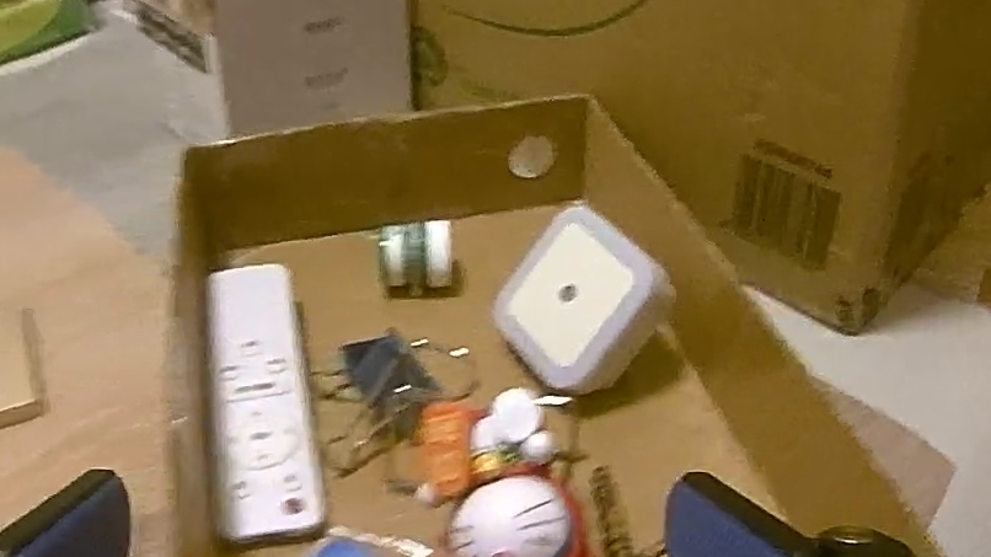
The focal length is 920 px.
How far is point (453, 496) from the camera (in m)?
0.296
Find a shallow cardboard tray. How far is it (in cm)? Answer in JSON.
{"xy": [374, 161], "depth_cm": 46.6}
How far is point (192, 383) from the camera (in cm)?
33.9
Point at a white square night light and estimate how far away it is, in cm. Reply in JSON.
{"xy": [573, 299], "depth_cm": 37.1}
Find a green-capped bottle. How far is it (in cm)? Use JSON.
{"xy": [417, 256], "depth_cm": 42.7}
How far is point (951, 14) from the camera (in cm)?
33.6
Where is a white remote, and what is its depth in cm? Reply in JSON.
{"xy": [256, 407], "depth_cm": 36.1}
